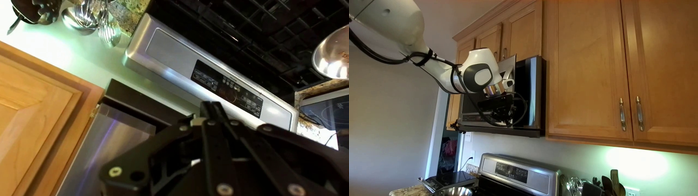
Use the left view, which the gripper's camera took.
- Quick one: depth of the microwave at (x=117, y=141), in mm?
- 225 millimeters
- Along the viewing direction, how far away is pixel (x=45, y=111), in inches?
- 10.6 inches
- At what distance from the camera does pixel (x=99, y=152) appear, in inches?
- 8.4 inches
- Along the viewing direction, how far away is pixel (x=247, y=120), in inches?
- 29.5 inches
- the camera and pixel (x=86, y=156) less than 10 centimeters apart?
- no
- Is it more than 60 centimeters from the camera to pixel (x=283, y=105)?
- yes
